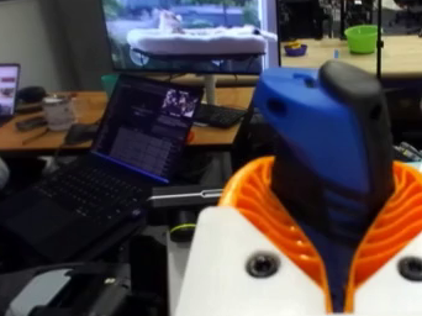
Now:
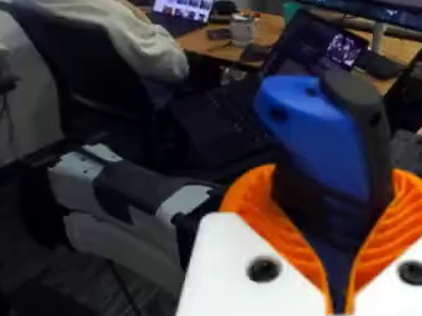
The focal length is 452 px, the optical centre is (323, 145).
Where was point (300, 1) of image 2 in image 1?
[119, 70]
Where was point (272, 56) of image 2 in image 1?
[101, 131]
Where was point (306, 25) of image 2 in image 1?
[134, 88]
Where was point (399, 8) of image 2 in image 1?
[224, 57]
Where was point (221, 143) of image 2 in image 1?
[66, 234]
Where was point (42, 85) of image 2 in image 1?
out of view
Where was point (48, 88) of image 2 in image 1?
out of view
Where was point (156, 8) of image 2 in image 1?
out of view
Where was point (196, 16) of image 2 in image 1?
out of view
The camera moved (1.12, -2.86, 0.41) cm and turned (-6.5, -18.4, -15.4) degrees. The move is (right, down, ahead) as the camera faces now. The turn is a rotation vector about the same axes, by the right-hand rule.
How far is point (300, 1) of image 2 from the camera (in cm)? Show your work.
Same point in image 1: (119, 70)
Lens distortion: small
Without the rotation = (119, 70) rotated by (6.5, 18.4, 15.4) degrees = (303, -6)
Disparity in y = -6 - 1 = -7 px, too small to triangulate
Depth ≈ 162.2 cm
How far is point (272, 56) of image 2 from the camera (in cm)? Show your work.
Same point in image 1: (101, 131)
Lens distortion: small
Without the rotation = (101, 131) rotated by (6.5, 18.4, 15.4) degrees = (275, 47)
Disparity in y = 47 - 56 = -9 px, too small to triangulate
Depth ≈ 118.7 cm
